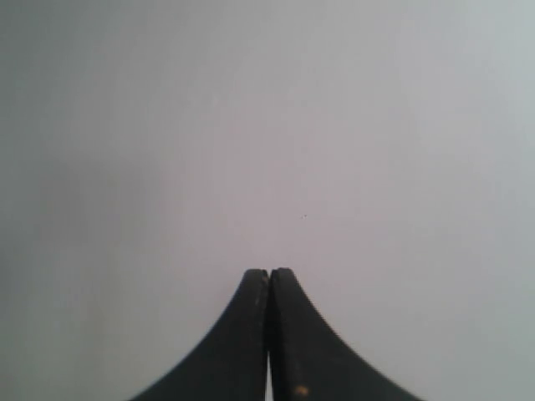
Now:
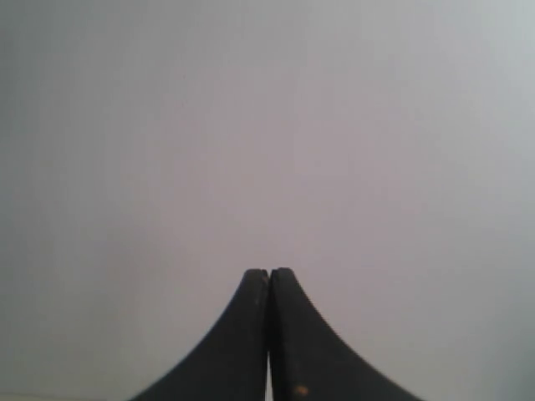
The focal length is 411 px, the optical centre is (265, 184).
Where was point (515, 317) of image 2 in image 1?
out of view
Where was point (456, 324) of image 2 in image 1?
out of view
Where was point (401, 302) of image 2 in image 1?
out of view
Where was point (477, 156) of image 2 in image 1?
out of view
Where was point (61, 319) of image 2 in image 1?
out of view
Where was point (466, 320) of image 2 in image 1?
out of view
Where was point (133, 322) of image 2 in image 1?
out of view
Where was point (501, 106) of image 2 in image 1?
out of view
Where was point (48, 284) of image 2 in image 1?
hidden
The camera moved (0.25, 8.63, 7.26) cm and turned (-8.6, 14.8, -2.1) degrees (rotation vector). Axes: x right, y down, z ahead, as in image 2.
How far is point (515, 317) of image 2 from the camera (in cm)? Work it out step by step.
In image 1: out of view, so can't triangulate
Depth ≈ 67.2 cm
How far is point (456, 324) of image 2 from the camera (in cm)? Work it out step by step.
In image 1: out of view, so can't triangulate
Depth ≈ 67.6 cm
